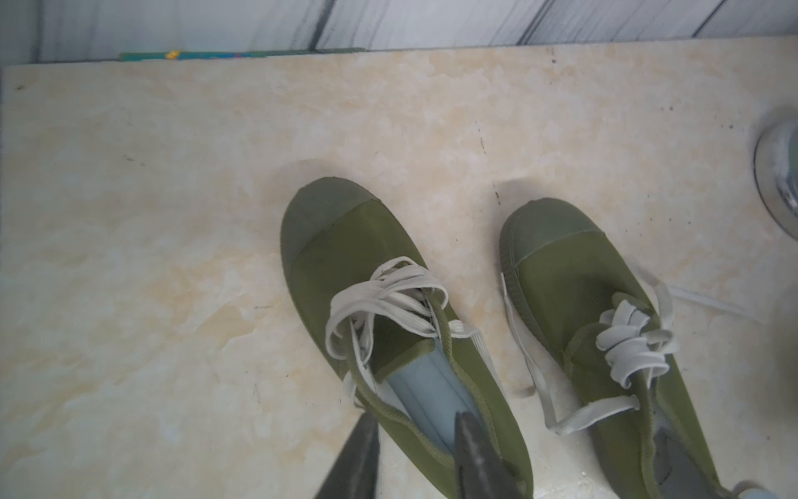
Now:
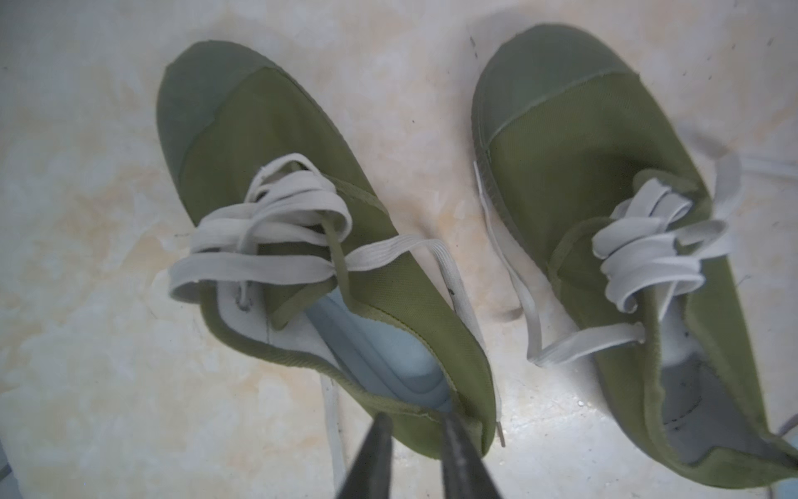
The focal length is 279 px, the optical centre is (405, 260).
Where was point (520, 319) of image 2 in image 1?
[534, 396]
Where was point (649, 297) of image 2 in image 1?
[640, 376]
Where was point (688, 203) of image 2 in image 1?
[648, 318]
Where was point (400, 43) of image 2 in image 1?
[449, 188]
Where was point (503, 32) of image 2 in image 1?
[515, 191]
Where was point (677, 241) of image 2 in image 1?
[647, 342]
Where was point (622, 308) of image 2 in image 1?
[623, 385]
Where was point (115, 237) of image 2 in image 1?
[199, 304]
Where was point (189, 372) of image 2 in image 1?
[239, 439]
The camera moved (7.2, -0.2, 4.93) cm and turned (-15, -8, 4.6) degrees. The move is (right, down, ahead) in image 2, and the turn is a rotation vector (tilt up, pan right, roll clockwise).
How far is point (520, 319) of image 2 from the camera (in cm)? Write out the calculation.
Same point in image 1: (534, 396)
Lens distortion: small, but non-square pixels can throw off triangulation
Depth ≈ 19.5 cm
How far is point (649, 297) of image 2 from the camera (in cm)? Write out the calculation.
Same point in image 1: (640, 376)
Lens distortion: small, but non-square pixels can throw off triangulation
Depth ≈ 10.4 cm
